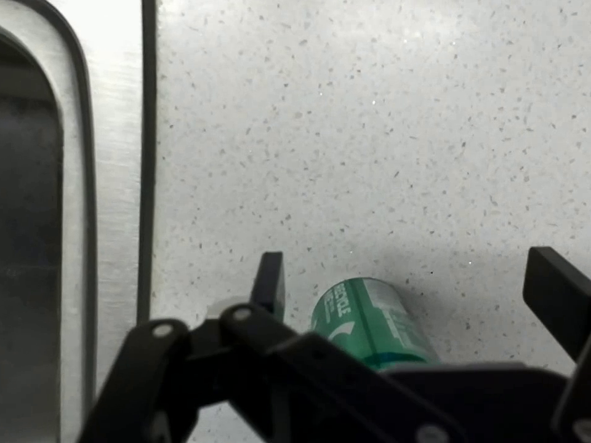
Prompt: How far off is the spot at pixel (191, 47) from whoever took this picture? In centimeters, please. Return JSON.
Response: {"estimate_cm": 23.7}

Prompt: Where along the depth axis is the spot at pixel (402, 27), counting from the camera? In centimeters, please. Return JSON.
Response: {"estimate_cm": 23.3}

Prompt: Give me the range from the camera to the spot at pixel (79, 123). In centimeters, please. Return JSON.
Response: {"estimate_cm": 24.2}

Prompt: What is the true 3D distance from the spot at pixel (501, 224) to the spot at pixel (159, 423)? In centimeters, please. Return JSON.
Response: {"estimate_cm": 22.3}

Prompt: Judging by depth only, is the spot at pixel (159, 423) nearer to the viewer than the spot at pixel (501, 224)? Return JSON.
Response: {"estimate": true}

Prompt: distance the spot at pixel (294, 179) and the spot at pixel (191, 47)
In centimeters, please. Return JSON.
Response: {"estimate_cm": 8.6}

